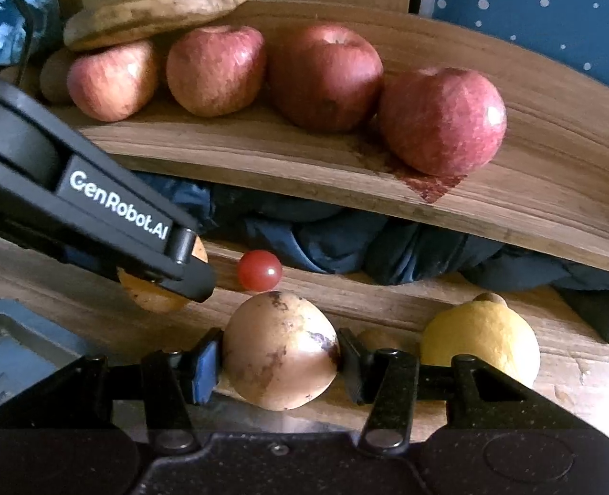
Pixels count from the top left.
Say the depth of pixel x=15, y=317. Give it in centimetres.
16.0 cm
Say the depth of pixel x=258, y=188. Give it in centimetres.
18.5 cm
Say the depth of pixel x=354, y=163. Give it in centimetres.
18.5 cm
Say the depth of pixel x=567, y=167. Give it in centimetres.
20.5 cm
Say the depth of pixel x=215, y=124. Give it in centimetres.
20.7 cm
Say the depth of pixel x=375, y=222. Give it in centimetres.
20.2 cm
